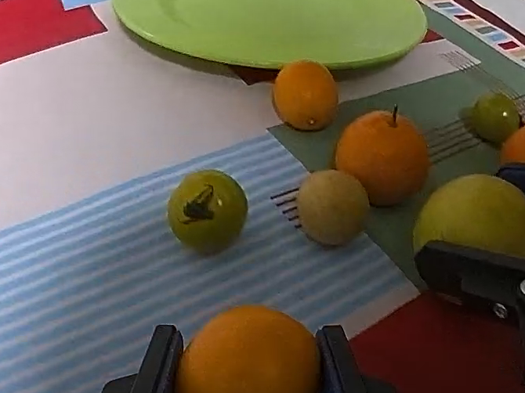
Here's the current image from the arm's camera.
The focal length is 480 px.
> As the frame is displayed, does the marked green fruit at pixel (207, 209) sit down or up from the lime-green plate at pixel (242, 4)?
Down
> With the camera as the reference point, is the marked green fruit at pixel (207, 209) farther or closer than the lime-green plate at pixel (242, 4)?
Closer
> Is the marked green fruit at pixel (207, 209) wider than 5 cm in width? (yes/no)
No
